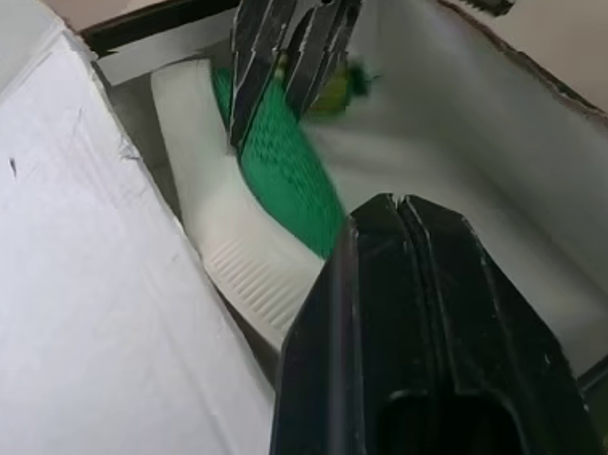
- What distance is the spot at (94,433) from the camera at?
- 0.121 metres
- i need the depth for the spot at (364,129)
- 0.206 metres
- Tell me the distance from the camera to the spot at (272,293).
- 0.125 metres
